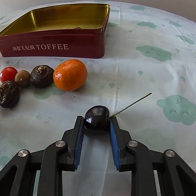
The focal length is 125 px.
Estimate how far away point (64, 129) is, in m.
0.126
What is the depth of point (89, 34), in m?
0.166
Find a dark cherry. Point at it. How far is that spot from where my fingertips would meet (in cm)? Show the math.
Where the fingertips would meet: at (97, 122), depth ≈ 12.9 cm
Dark cherry: at (97, 117), depth ≈ 11.1 cm
Ahead = object depth - fingertip depth = 11.1 - 12.9 = -1.8 cm
Right of the fingertips ≈ 0.0 cm
Down from the fingertips ≈ -1.0 cm
Total distance = sqrt(ahead^2 + right^2 + down^2) = sqrt((-1.8)^2 + 0.0^2 + (-1.0)^2) = 2.1 cm
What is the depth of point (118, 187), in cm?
8.7
